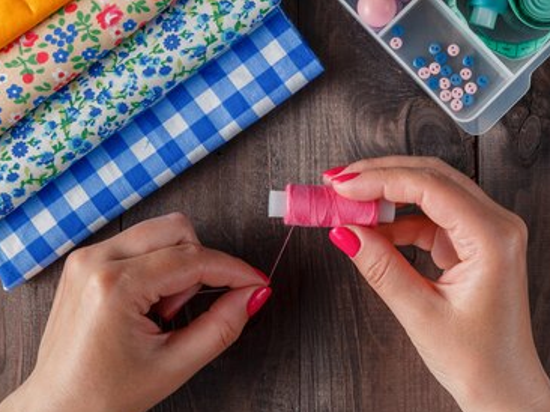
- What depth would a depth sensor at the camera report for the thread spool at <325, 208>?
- About 654 millimeters
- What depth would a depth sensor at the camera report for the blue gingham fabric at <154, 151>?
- About 699 millimeters
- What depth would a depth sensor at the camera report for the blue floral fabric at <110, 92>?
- About 682 millimeters
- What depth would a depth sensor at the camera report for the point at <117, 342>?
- About 639 millimeters
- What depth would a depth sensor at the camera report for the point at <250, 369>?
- About 718 millimeters
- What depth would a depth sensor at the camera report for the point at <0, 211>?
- About 687 millimeters
